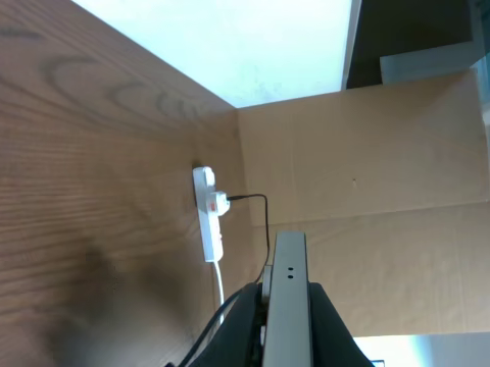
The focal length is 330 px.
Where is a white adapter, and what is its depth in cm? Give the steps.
Pixel: (212, 202)
Edges: (207, 167), (221, 258)
Apparent size = √((221 − 207)² + (258 − 167)²) = 92 px
True size ≈ 20.5 cm
Distance = focal length × true size ÷ apparent size = 330 × 20.5 ÷ 92 = 73.5 cm
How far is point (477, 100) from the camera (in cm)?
99.5
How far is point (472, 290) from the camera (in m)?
1.02
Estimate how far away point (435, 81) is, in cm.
101.7
